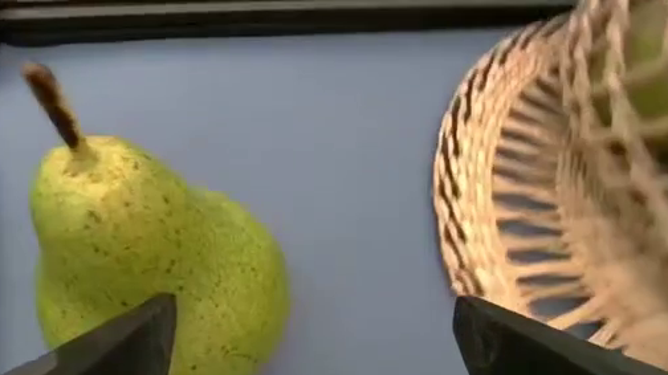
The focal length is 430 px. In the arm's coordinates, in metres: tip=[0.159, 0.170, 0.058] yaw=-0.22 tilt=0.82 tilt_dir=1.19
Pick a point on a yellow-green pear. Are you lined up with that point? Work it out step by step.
Yellow-green pear: at (146, 270)
Going straight down, the gripper lands at: (270, 368)
Error right in the picture ≈ -0.045 m
Error up in the picture ≈ 0.013 m
Picture right, in the arm's axes = (cos(yaw), sin(yaw)) = (cos(-0.22), sin(-0.22)) = (0.976, -0.218)
Picture up, in the arm's axes = (-sin(yaw), cos(yaw)) = (0.218, 0.976)
Move = error right * picture right + error up * picture up = -0.045 * (0.976, -0.218) + 0.013 * (0.218, 0.976) = (-0.041, 0.022) m
New position = tip + move = (0.159, 0.170) + (-0.041, 0.022) = (0.118, 0.192) m
Length of the move = sqrt((-0.041)^2 + 0.022^2) = 0.047 m
Lined up (within 0.02 m)? 0.047 >= 0.02, so no
